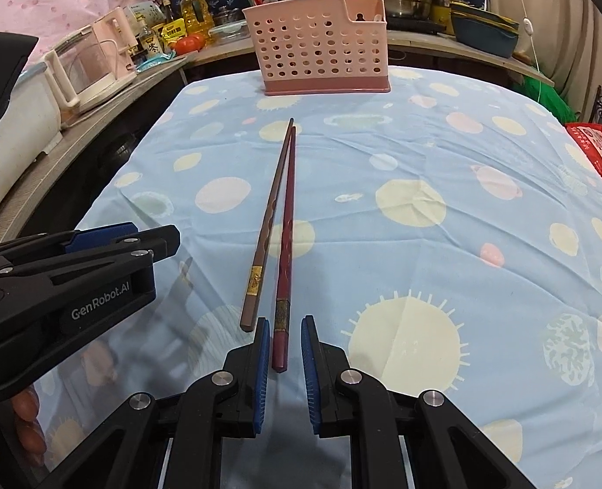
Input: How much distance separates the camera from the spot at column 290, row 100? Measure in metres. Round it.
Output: 0.33 metres
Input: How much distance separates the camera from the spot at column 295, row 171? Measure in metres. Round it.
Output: 0.23 metres
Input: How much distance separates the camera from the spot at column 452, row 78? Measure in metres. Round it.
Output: 0.37 metres
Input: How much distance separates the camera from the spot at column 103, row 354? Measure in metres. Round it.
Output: 0.14 metres
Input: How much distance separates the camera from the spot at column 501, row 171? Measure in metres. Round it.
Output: 0.20 metres
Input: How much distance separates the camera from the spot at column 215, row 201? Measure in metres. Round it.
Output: 0.22 metres
